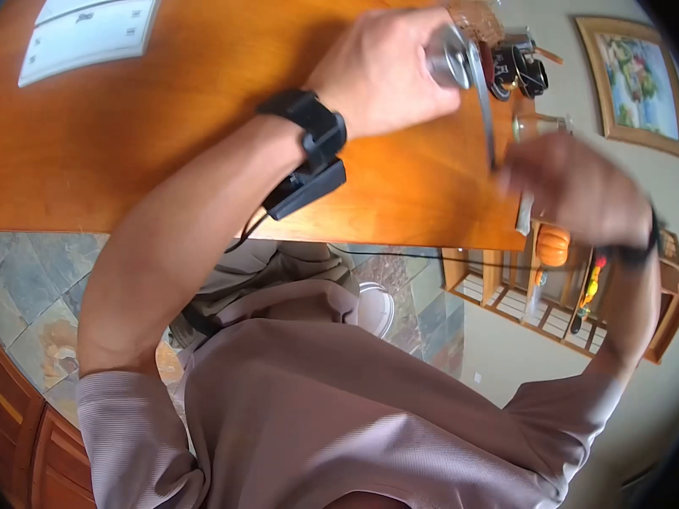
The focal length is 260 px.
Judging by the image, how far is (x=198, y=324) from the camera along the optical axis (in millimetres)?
317

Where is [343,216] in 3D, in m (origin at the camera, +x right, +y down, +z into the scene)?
(0.004, -0.038, 0.258)

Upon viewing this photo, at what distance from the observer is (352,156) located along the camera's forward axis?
0.804 ft

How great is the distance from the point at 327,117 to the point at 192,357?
1.167 feet

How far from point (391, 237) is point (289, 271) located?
0.183 m

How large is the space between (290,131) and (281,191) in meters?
0.054

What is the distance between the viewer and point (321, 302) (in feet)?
1.359

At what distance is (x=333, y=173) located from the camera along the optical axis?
198 mm

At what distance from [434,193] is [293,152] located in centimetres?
23.4

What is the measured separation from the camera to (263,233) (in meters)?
0.219

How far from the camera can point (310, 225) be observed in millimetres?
241

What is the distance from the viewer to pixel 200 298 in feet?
1.055

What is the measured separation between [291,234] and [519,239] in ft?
1.977

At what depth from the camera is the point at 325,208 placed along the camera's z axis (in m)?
0.245

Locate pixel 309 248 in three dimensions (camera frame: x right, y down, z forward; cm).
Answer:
(-5.1, -1.0, 45.2)

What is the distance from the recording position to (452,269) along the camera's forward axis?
161.4cm

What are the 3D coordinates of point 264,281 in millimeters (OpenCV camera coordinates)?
(-112, 41, 377)
